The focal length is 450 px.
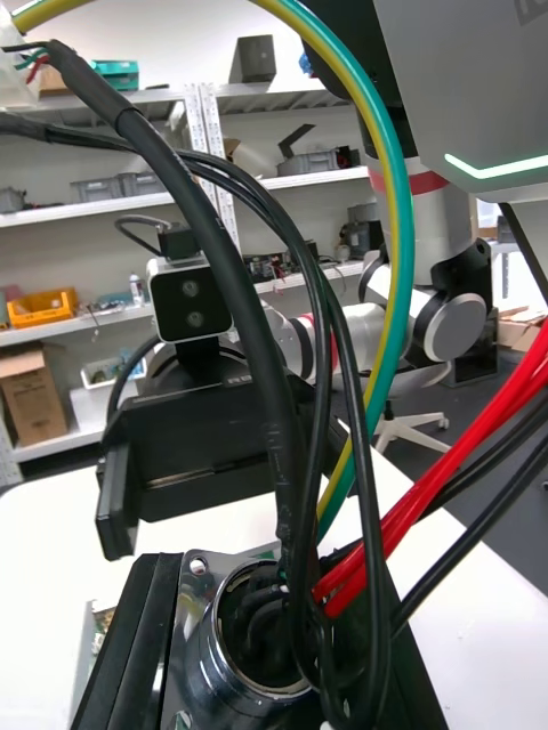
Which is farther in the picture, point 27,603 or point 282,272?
point 282,272

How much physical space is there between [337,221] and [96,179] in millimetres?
1567

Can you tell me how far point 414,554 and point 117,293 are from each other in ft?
7.970

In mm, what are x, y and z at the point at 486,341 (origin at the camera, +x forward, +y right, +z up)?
(2889, 1403, 141)

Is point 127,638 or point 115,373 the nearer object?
point 127,638

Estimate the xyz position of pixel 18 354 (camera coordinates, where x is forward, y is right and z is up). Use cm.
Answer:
(235.4, -133.0, 4.9)

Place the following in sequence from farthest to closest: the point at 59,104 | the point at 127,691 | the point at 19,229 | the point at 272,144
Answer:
the point at 272,144 → the point at 19,229 → the point at 59,104 → the point at 127,691

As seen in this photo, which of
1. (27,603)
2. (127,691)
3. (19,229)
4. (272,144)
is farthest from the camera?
(272,144)

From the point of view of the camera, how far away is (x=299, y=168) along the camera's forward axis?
2.657m

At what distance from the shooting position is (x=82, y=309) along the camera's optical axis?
2.479m

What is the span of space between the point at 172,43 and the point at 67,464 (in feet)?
7.725

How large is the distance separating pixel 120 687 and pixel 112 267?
2768mm

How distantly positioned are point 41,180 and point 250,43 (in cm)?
130.0

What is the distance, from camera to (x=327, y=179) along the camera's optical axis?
8.683 ft

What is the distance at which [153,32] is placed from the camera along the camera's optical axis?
93.83 inches

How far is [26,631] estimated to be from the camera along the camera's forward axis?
0.558m

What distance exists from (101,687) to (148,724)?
1.1 centimetres

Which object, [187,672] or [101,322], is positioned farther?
[101,322]

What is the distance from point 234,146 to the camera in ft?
8.522

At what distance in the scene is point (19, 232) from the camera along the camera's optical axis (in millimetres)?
2419

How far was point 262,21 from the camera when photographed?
2.540m

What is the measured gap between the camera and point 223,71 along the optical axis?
8.301ft

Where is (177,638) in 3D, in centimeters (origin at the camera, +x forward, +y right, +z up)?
(8.5, -1.8, -5.3)
